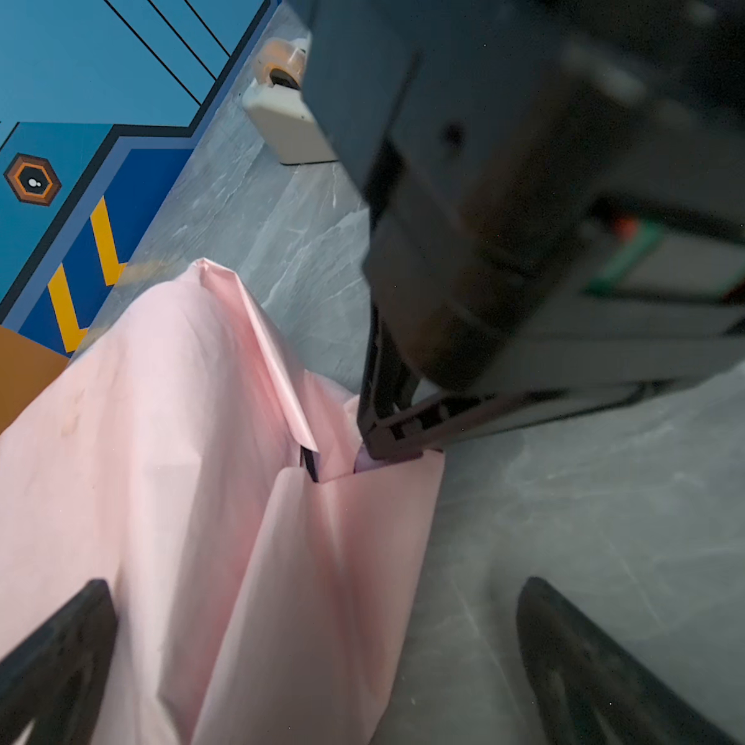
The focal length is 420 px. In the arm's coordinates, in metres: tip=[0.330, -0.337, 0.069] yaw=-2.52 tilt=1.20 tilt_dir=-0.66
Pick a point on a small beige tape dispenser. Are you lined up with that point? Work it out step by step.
Small beige tape dispenser: at (289, 123)
Spot straight below the gripper: (409, 629)
Error right in the picture ≈ -0.027 m
Error up in the picture ≈ 0.271 m
Picture right, in the arm's axes = (cos(yaw), sin(yaw)) = (cos(-2.52), sin(-2.52)) = (-0.813, -0.582)
Picture up, in the arm's axes = (-sin(yaw), cos(yaw)) = (0.582, -0.813)
Move = error right × picture right + error up × picture up = -0.027 × (-0.813, -0.582) + 0.271 × (0.582, -0.813) = (0.180, -0.205) m
Goal = tip + move = (0.330, -0.337) + (0.180, -0.205) = (0.510, -0.542) m
Distance to move = √(0.180² + (-0.205)²) = 0.273 m
Lined up (within 0.02 m)? 0.273 ≥ 0.02, so no
